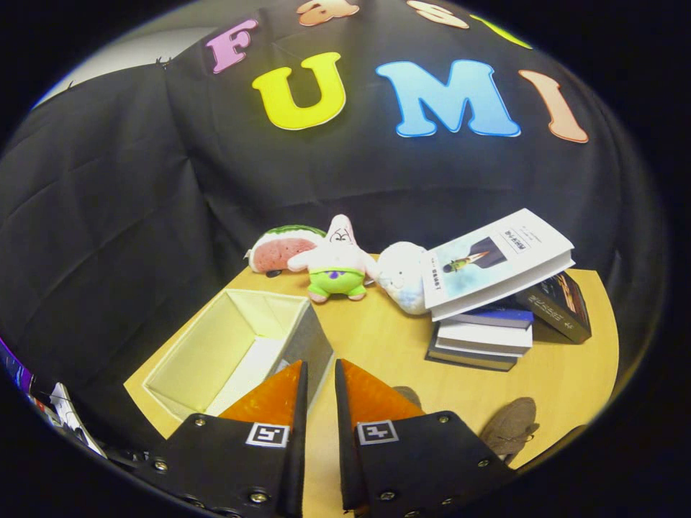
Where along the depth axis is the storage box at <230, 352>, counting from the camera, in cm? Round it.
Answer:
39 centimeters.
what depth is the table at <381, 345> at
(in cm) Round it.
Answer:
About 42 centimeters.
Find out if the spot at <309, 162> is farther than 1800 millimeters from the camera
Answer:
No
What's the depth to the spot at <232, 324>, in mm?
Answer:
Close to 407 millimeters.
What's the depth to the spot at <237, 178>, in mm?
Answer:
The spot at <237, 178> sits about 829 millimeters away.
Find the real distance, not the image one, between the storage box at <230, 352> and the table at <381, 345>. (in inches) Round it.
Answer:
About 12 inches.
